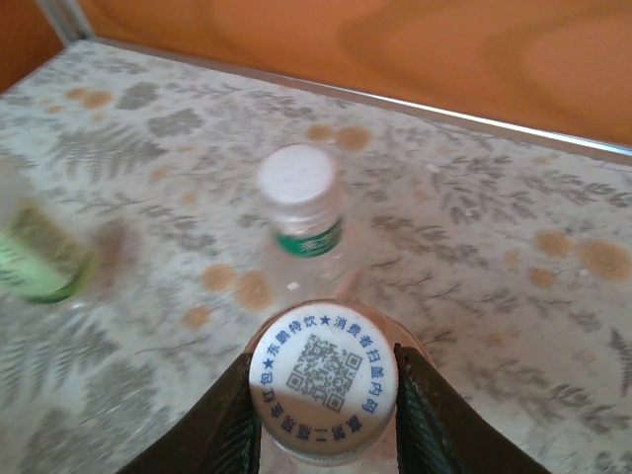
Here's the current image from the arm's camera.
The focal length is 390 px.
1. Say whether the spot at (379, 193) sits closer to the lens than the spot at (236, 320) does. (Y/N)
N
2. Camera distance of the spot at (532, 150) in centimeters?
39.2
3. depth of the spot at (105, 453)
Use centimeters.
26.7
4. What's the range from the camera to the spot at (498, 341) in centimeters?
28.6
